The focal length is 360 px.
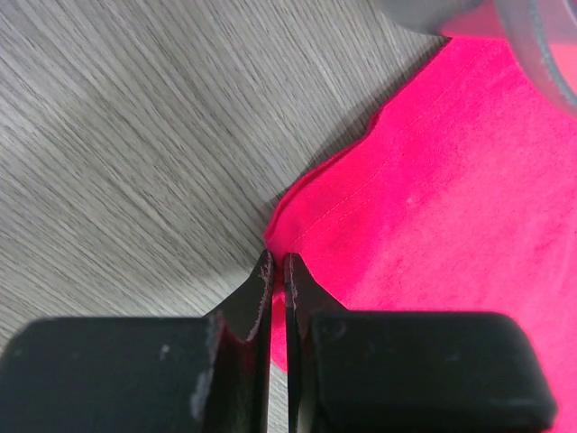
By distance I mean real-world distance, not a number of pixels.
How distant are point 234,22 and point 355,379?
12.2cm

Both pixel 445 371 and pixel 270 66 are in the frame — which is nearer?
pixel 445 371

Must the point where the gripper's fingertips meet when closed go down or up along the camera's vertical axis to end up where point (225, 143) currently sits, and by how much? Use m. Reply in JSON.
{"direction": "up", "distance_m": 0.046}

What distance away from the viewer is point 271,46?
0.125m

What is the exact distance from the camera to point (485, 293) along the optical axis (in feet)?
0.657

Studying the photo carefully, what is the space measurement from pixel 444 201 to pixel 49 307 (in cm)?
17.2

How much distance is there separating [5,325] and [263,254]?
3.84 inches

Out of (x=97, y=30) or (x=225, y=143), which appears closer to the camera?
(x=97, y=30)

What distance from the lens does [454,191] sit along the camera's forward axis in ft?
0.551

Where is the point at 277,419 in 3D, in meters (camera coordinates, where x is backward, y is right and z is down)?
(-0.185, -0.006, 0.106)

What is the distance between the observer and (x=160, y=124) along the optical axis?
12.2 centimetres

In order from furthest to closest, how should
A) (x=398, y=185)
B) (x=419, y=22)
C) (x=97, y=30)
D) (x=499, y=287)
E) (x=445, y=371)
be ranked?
1. (x=499, y=287)
2. (x=398, y=185)
3. (x=419, y=22)
4. (x=97, y=30)
5. (x=445, y=371)

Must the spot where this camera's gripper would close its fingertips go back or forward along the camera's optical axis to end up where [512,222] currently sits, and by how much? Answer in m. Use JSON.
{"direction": "forward", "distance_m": 0.038}

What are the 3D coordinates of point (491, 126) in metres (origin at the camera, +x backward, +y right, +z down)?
(-0.162, 0.093, -0.042)

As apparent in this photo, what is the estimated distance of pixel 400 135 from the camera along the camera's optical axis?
148mm

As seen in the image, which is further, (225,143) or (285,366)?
(285,366)

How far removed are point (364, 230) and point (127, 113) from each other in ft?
0.340

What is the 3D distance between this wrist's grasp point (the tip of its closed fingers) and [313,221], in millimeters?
22

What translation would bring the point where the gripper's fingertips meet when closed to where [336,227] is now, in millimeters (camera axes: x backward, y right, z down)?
(-3, 24, -14)

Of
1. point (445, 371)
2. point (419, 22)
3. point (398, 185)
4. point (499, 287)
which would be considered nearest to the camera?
point (445, 371)

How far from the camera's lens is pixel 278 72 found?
0.128 m

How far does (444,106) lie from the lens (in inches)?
5.92

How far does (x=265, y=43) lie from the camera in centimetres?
12.4

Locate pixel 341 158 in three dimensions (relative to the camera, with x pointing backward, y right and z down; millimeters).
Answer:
(-144, 21, -24)

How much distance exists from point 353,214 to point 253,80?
6.7cm

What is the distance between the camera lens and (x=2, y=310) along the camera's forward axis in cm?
12.6

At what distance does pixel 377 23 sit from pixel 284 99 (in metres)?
0.046
